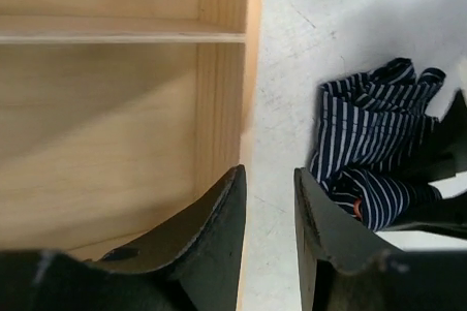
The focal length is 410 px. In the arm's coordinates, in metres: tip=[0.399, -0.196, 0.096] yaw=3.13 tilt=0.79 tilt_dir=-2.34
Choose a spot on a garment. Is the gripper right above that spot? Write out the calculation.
Garment: pixel (373, 122)
Where the gripper would land: (224, 140)
Gap right in the picture ≈ 0.118 m
Gap up in the picture ≈ -0.021 m (as if seen from straight overhead; perspective puts the point's pixel above the landing spot)
Picture right, in the arm's axes = (cos(yaw), sin(yaw)) = (cos(3.13), sin(3.13)) = (-1.000, 0.012)
Picture up, in the arm's axes = (-sin(yaw), cos(yaw)) = (-0.012, -1.000)
Move = gap right * picture right + gap up * picture up = 0.118 * (-1.000, 0.012) + (-0.021) * (-0.012, -1.000) = (-0.118, 0.022) m
Target = tip + move = (0.399, -0.196) + (-0.118, 0.022) = (0.281, -0.174) m
Length of the move = sqrt((-0.118)^2 + 0.022^2) = 0.120 m
Lined up (within 0.02 m)? 0.120 >= 0.02, so no
